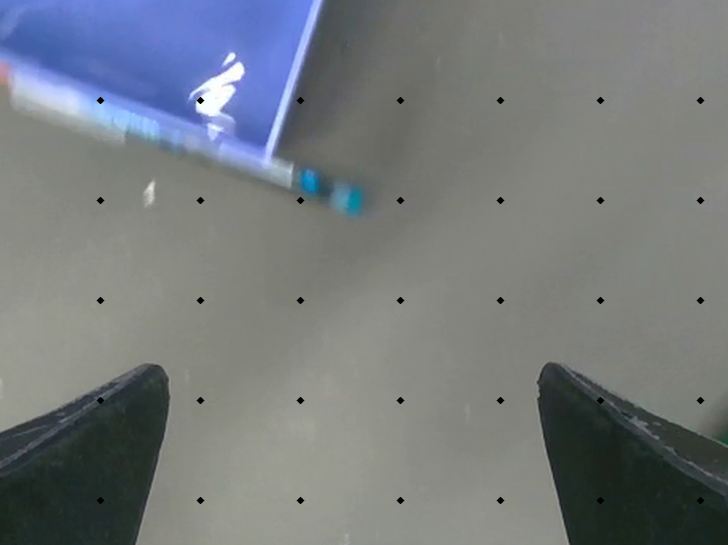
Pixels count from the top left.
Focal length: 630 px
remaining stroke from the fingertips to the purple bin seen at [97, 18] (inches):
6
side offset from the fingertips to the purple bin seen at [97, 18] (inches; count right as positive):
-4
